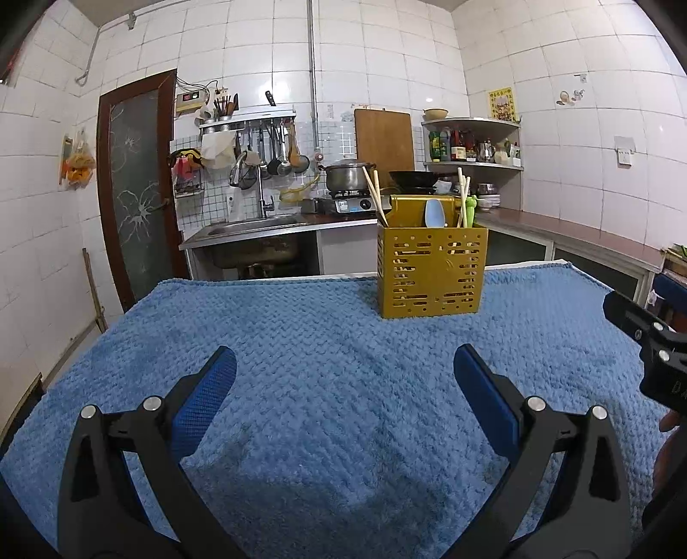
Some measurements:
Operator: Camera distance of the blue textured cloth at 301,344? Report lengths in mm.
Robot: Roughly 320 millimeters.
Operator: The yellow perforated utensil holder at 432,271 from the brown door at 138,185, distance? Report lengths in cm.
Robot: Estimated: 184.9 centimeters.
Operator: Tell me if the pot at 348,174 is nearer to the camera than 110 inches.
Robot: Yes.
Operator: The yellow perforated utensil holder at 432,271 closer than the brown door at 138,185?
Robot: Yes.
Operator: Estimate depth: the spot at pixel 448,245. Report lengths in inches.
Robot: Close to 13.2 inches.
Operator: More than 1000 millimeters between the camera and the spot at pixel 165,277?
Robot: Yes.
